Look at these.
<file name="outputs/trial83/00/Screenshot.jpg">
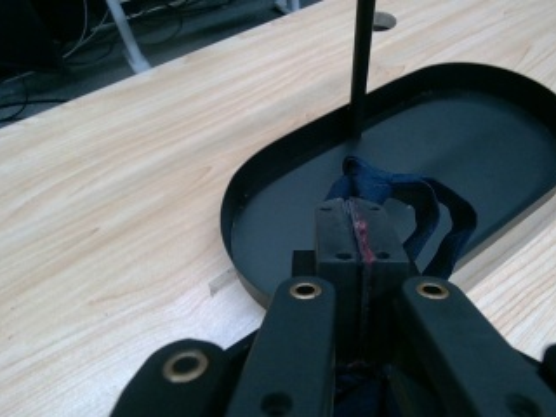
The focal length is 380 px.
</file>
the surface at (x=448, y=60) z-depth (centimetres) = 38.6
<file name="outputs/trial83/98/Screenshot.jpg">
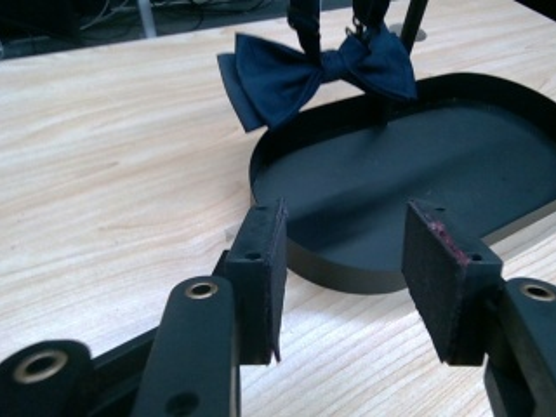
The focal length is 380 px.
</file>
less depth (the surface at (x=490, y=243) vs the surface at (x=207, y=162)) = surface at (x=490, y=243)
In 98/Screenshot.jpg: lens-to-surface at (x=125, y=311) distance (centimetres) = 21.8
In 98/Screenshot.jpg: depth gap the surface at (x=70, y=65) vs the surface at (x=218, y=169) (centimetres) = 7.9
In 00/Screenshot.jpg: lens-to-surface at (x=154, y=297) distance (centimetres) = 25.7
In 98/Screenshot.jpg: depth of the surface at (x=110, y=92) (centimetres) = 34.6
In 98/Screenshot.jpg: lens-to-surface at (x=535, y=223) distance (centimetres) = 27.1
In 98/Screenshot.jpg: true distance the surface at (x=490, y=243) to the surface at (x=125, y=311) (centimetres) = 23.7
